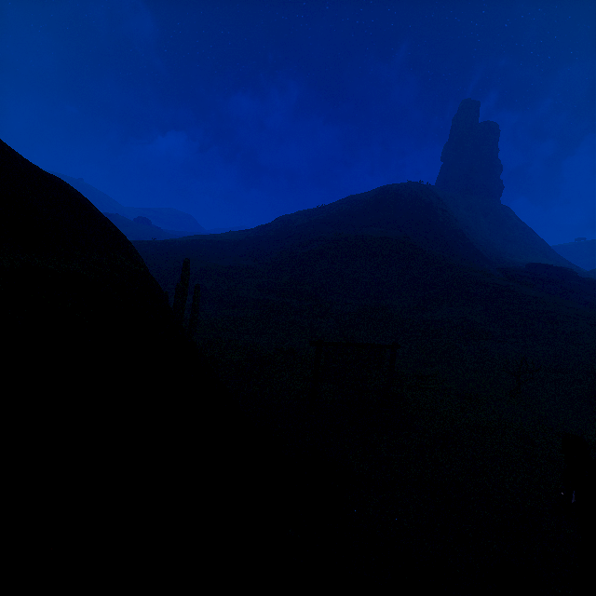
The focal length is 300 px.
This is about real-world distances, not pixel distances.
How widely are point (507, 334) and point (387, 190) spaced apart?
3491 cm

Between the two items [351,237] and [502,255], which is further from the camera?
[502,255]

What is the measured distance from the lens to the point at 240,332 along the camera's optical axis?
19.1m

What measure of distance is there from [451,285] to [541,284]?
14.1 m

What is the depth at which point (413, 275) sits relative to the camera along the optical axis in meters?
31.6

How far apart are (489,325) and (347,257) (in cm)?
1555

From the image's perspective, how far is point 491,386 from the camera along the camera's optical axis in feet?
47.8

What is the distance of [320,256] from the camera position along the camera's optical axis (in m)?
34.4

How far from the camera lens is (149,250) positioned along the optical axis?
4278 cm

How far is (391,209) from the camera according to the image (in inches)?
1826

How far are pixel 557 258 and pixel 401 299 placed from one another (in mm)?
66834

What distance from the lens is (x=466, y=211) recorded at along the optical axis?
63.6m

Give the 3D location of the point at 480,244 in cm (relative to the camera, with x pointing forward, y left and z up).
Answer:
(5144, -3143, 924)

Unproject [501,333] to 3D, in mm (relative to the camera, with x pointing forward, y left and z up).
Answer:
(22516, -15374, -2709)

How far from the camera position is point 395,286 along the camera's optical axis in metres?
31.4

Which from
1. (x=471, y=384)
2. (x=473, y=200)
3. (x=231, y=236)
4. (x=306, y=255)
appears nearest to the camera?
(x=471, y=384)

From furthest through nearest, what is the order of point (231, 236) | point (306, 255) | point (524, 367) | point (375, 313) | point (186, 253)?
point (231, 236) > point (186, 253) > point (306, 255) > point (375, 313) > point (524, 367)

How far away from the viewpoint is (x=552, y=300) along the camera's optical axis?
1049 inches

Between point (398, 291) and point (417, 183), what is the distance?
3365 centimetres

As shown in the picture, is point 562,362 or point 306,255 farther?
point 306,255

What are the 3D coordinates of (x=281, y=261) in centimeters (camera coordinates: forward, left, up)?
(3622, 198, 447)

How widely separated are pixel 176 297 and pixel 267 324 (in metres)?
10.0

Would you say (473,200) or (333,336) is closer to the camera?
(333,336)
